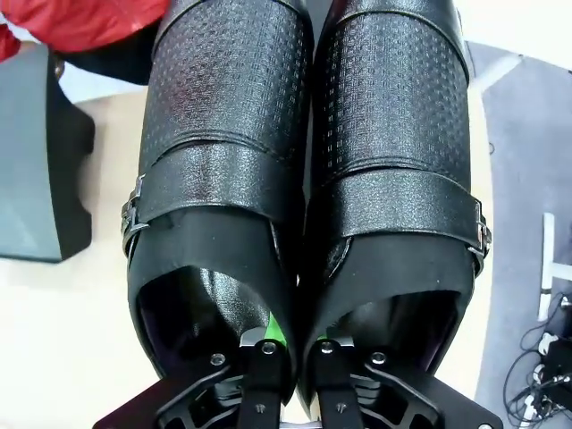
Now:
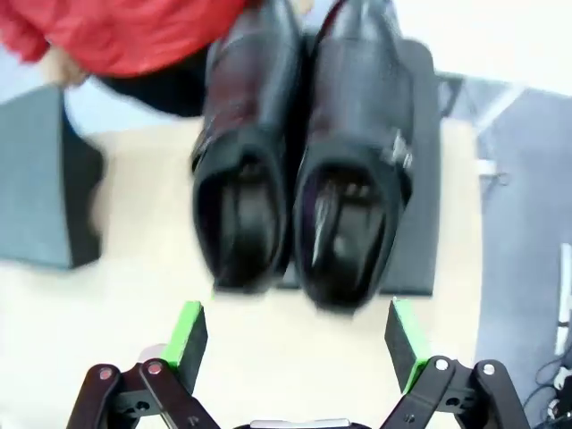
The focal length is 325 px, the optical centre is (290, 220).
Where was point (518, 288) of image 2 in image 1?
[503, 255]
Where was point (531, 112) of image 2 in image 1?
[515, 83]
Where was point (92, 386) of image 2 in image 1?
on the gripper
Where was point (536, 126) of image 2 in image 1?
[520, 97]
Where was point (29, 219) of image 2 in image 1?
[10, 202]
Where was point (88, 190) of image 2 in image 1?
[76, 165]
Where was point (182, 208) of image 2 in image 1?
hidden
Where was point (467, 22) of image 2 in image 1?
out of view
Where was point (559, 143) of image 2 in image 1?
[543, 114]
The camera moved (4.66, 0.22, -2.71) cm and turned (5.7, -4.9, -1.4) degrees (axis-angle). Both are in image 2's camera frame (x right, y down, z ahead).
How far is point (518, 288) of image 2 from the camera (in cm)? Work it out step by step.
Same point in image 1: (503, 255)
Lens distortion: too large to triangulate
Depth ~ 108.5 cm
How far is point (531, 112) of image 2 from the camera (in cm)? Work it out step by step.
Same point in image 1: (515, 83)
Lens distortion: too large to triangulate
Depth ~ 115.0 cm
